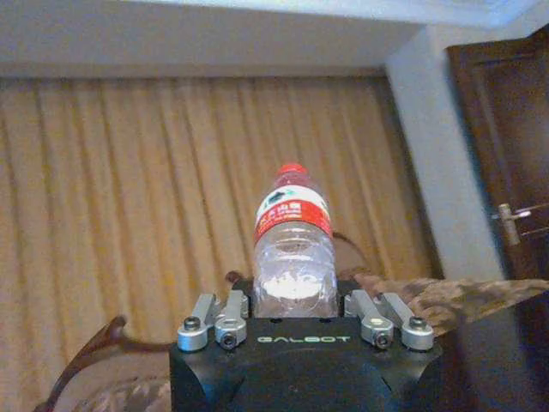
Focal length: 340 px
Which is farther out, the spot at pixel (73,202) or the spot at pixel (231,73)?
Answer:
The spot at pixel (231,73), it's more distant.
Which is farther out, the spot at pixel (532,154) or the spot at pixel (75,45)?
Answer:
The spot at pixel (532,154), it's more distant.
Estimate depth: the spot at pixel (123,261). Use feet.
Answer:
Depth: 6.5 ft.
